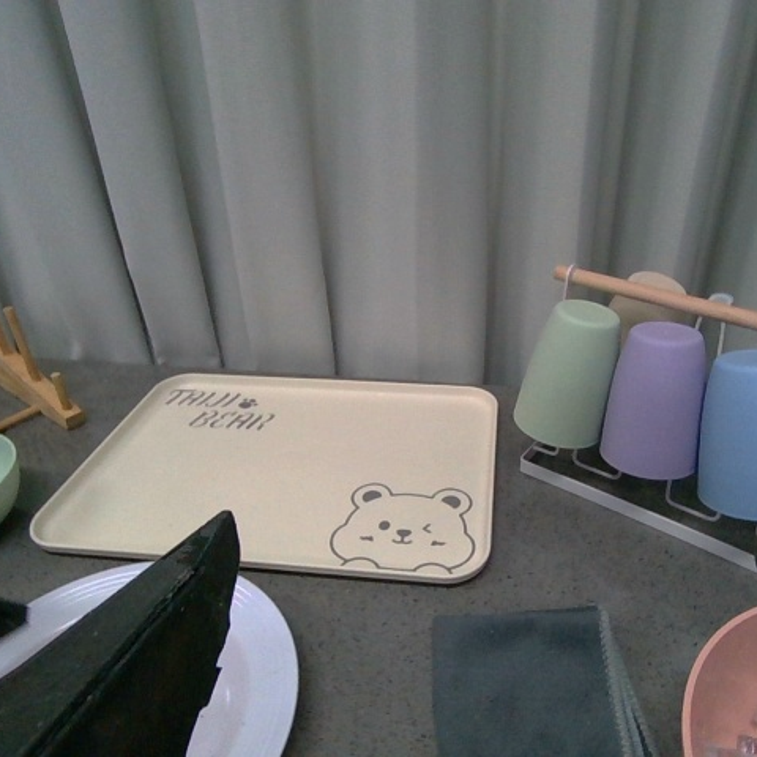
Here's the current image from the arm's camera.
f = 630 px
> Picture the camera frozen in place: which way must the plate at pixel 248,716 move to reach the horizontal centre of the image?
Right
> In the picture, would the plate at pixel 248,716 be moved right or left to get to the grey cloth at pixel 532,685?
Right
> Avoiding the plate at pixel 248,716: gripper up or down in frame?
Up
